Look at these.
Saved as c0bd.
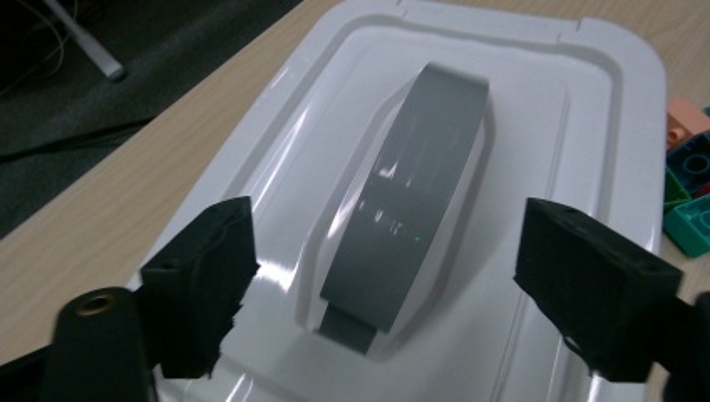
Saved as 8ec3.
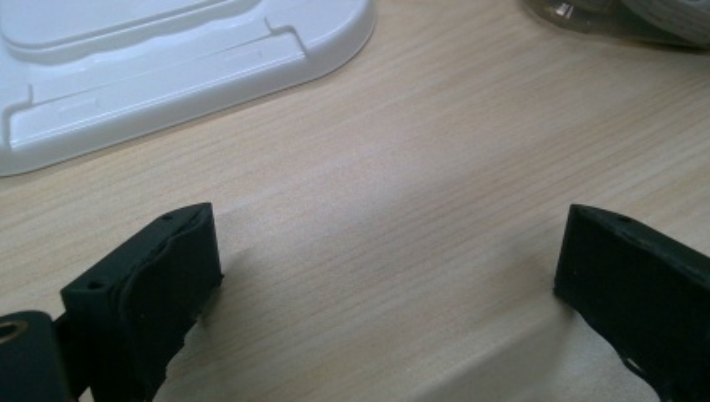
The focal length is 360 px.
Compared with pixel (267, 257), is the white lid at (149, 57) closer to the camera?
No
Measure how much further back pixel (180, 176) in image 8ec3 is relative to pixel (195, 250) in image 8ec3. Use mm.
Pixel (180, 176) in image 8ec3 is 37 millimetres farther back.
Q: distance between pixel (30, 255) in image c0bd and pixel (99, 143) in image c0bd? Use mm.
Around 1182 millimetres, point to point.
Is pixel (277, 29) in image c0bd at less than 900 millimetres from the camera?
Yes
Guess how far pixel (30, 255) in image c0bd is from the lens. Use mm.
It's roughly 310 millimetres from the lens.
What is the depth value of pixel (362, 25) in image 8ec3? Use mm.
That's 133 millimetres.
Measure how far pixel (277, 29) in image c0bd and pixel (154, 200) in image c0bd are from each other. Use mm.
Close to 239 millimetres.
